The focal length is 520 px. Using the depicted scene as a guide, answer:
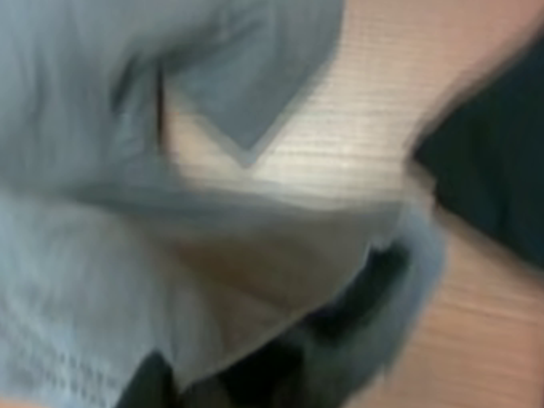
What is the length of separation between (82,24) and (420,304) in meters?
0.313

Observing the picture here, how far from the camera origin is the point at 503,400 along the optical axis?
361 millimetres

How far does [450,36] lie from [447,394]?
23.3 centimetres

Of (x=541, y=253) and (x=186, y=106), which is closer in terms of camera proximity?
(x=541, y=253)

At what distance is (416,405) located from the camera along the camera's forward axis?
363 millimetres

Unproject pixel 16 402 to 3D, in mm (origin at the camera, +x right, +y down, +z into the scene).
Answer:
(-197, 155, 375)

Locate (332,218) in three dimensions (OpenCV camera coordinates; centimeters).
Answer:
(3.8, 1.0, 36.6)

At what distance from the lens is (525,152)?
13.64 inches

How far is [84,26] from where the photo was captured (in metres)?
0.376

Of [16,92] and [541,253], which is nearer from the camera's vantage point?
[541,253]

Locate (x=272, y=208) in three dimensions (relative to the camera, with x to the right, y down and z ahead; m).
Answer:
(-0.001, 0.003, 0.369)

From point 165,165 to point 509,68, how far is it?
0.231 metres

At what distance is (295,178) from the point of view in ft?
1.208

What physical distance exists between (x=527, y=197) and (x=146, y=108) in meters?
0.254

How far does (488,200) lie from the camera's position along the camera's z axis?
0.349m

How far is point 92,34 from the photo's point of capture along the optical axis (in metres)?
0.375

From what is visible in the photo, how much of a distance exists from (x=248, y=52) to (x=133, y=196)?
0.133 m

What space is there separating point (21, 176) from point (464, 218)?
0.315 meters

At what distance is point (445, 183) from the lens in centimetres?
35.6

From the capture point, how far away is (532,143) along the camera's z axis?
0.346m
